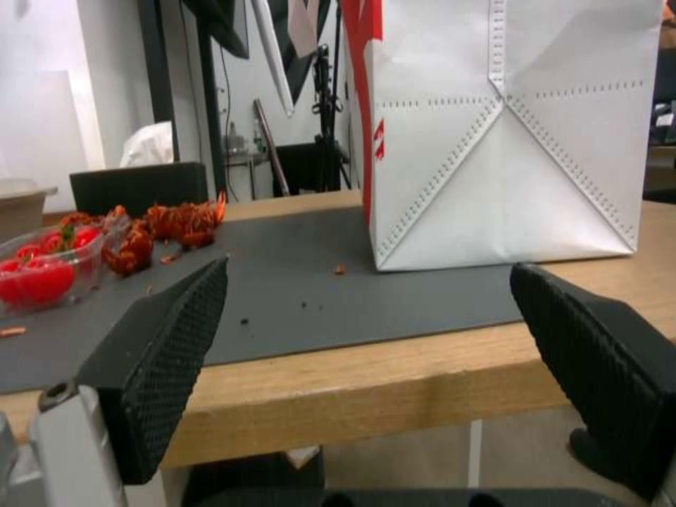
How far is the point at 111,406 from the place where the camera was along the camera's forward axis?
6.8 centimetres

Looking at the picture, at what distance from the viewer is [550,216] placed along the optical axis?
260 millimetres

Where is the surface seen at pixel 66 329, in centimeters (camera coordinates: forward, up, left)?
(24.0, -3.9, 19.2)

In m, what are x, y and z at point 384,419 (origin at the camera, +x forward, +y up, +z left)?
(0.159, -0.058, -0.021)

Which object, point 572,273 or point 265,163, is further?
point 265,163

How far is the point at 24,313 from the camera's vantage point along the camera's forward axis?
26.9 cm

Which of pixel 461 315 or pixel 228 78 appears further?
pixel 228 78

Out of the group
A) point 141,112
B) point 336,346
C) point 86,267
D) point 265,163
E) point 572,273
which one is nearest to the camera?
point 336,346

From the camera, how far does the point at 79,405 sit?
0.063 metres

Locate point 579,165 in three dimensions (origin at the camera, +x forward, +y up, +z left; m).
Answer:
(0.252, 0.050, -0.179)

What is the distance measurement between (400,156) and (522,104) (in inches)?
3.69

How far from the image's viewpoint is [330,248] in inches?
14.03

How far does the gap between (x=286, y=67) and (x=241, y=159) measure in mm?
674

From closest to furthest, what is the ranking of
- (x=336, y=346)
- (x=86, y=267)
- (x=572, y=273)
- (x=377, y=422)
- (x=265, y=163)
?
(x=377, y=422), (x=336, y=346), (x=572, y=273), (x=86, y=267), (x=265, y=163)

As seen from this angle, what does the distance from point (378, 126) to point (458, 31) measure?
75mm

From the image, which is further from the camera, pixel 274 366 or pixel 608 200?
pixel 608 200

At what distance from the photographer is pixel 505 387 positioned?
6.32 inches

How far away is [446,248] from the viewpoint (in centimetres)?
26.8

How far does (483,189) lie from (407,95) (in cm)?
7.9

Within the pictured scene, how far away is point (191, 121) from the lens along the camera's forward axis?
1089 millimetres

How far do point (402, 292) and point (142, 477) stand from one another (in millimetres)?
189

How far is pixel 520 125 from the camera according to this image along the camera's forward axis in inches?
9.95

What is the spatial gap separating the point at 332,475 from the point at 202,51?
122.3 cm
